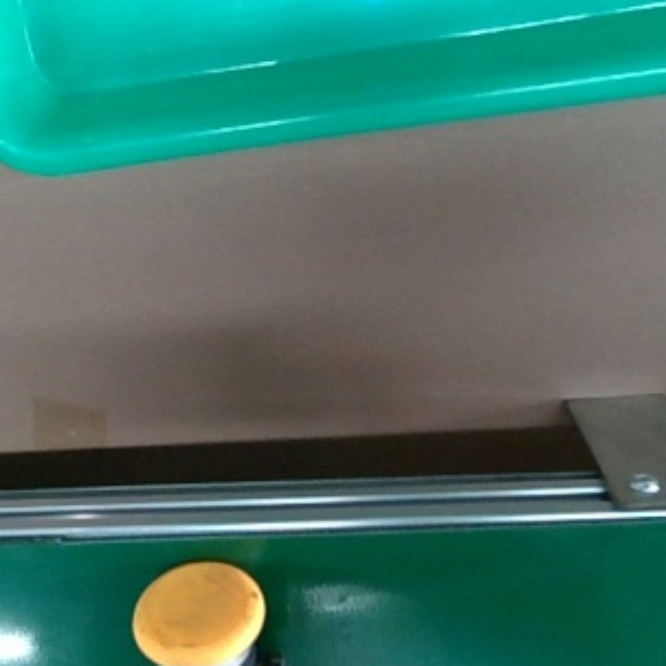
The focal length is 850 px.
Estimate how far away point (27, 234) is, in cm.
30.0
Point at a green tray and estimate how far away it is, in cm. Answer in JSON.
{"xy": [130, 14], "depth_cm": 26.2}
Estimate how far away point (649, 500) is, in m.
0.243
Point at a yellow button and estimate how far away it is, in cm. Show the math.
Location: (198, 618)
Edge pixels: (135, 617), (262, 617)
Size in the image = 262 - 135 = 127 px
Physical size ~ 3.9 cm
Distance from the camera = focal length * physical size / size in the image = 850 * 3.9 / 127 = 26.1 cm
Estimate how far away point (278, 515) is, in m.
0.263
